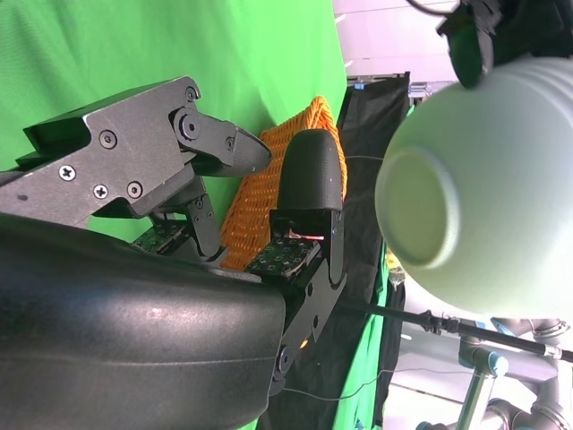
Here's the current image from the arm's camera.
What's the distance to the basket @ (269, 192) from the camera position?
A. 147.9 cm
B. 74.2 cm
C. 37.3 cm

C

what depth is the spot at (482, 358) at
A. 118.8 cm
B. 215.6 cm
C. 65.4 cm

A

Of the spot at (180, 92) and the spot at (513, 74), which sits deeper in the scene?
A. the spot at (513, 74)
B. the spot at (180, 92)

A

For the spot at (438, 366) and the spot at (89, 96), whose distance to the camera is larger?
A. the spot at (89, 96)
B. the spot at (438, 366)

B

